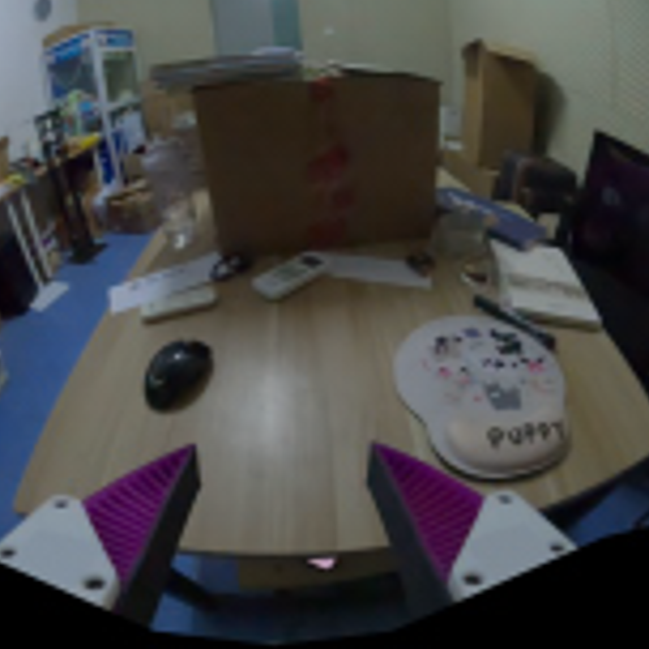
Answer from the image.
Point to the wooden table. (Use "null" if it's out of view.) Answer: (288, 407)
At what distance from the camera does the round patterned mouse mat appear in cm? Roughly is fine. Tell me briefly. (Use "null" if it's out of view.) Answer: About 40 centimeters from the camera.
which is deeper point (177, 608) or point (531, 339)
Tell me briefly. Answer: That's point (177, 608).
